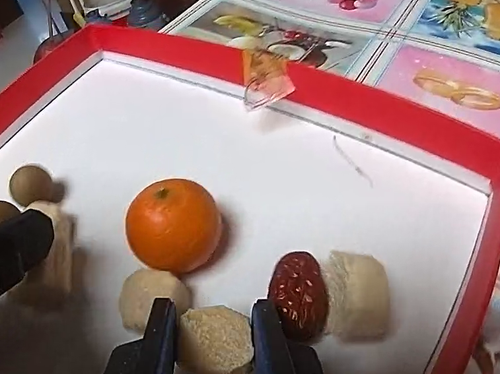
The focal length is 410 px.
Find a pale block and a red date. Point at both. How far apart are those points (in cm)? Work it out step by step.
Pale block: pixel (360, 294), depth ≈ 10.9 cm
Red date: pixel (298, 294), depth ≈ 11.9 cm
Offset in the image plane ≈ 1.7 cm
Depth offset = 11.9 - 10.9 = 1.0 cm
Straight-line distance = sqrt(offset in the image plane^2 + depth offset^2) = sqrt(1.7^2 + 1.0^2) = 2.0 cm
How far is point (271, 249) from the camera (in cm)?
14.7
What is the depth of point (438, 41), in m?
0.214
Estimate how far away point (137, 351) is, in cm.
9.7
